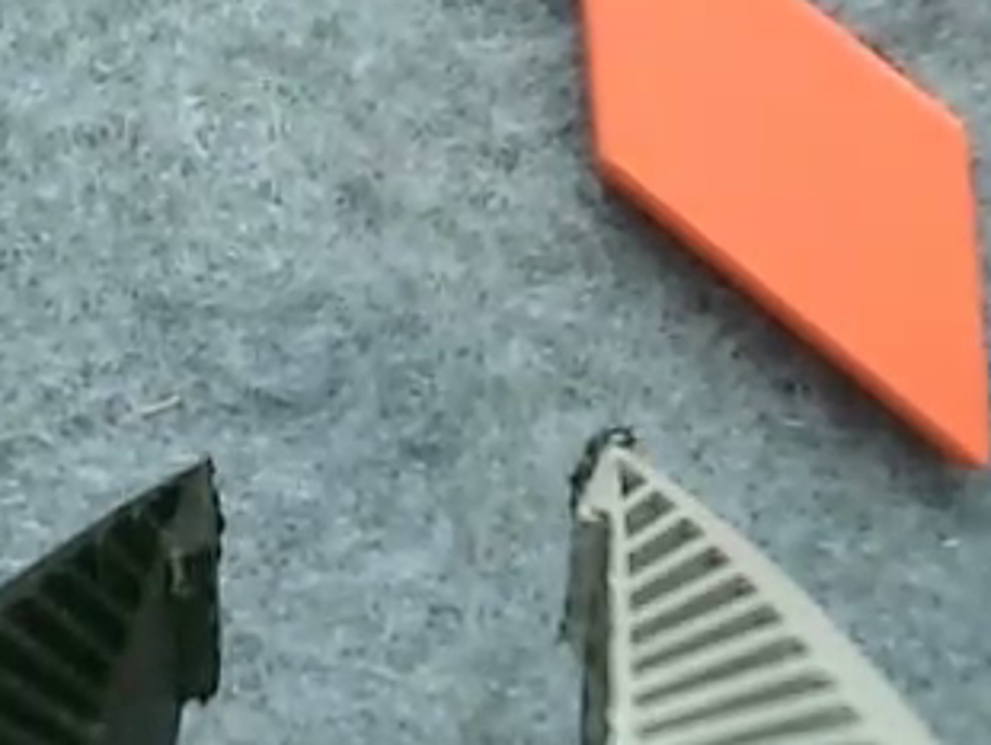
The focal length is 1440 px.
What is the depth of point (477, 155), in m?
0.15
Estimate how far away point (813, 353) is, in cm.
15.0
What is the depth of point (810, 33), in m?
0.14
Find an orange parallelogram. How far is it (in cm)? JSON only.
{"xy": [749, 119], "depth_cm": 14.3}
